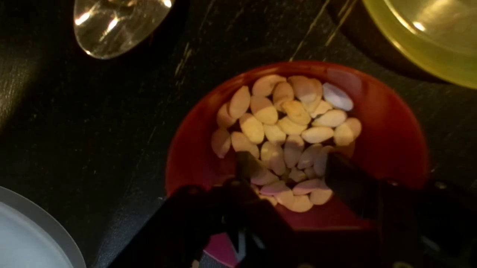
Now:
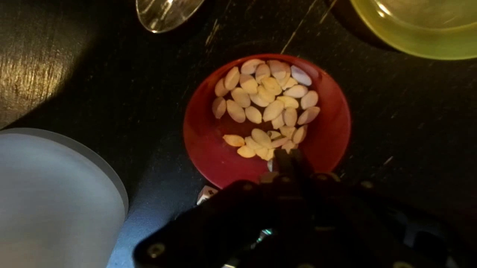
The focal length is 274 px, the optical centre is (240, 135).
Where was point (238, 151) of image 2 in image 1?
hidden
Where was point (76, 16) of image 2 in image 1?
[14, 42]
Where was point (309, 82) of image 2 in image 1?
moved
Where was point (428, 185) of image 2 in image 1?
out of view
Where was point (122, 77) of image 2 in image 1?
[73, 117]
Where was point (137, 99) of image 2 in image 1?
[92, 145]
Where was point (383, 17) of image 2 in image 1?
[415, 34]
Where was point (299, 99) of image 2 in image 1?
moved
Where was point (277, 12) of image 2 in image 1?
[267, 31]
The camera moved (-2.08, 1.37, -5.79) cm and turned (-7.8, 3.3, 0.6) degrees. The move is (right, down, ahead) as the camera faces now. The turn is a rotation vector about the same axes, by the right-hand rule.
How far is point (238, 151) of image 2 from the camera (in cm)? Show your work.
In image 1: hidden, so can't triangulate
Depth ~ 24.2 cm
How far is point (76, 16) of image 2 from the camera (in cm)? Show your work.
In image 1: (14, 42)
Lens distortion: small
With the camera's turn undone = (14, 42) rotated by (7.8, -3.3, -0.6) degrees = (-30, -6)
Parallax in x = -30 - 76 = -106 px
Pixels from centre = -30 - 240 = -270 px
Depth = (focal length * move right - pixels from centre * move ahead) / parallax = (274 * (-2.08) - (-270) * (-5.79)) / (-106) = (-569.92 - 1563.3) / (-106) = -2133.22 / (-106) = 20.1 cm
